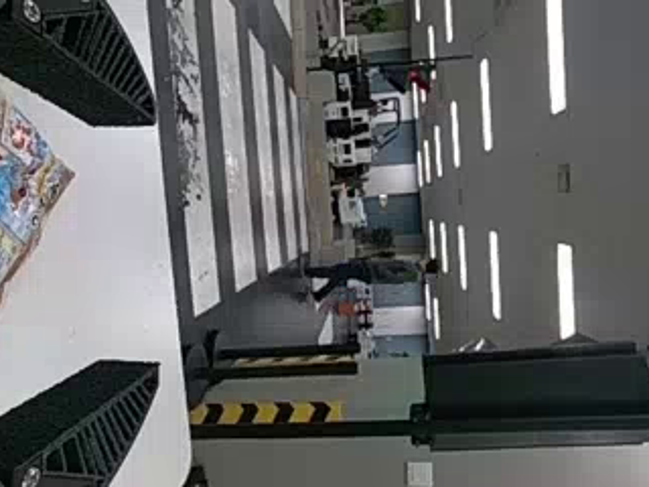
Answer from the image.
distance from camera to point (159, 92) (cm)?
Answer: 219
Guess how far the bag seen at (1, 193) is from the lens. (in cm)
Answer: 30
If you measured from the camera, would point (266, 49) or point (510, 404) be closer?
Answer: point (510, 404)
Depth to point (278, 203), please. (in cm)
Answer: 466
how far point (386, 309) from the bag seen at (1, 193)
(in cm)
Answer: 1237
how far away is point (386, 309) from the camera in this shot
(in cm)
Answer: 1237
